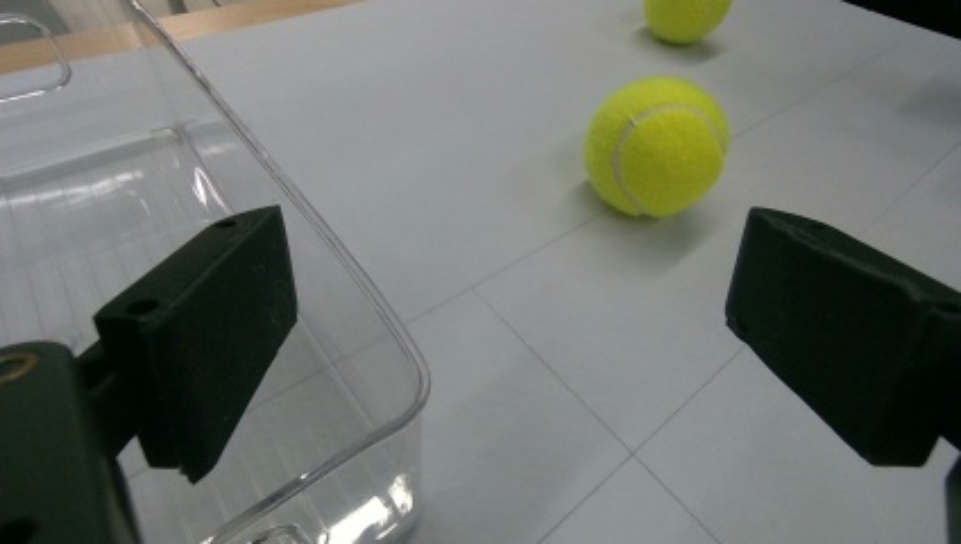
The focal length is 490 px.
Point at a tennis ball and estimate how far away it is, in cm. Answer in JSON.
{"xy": [656, 146], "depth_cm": 21.0}
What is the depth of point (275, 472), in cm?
15.5
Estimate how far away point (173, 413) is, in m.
0.06
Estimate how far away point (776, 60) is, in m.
0.40
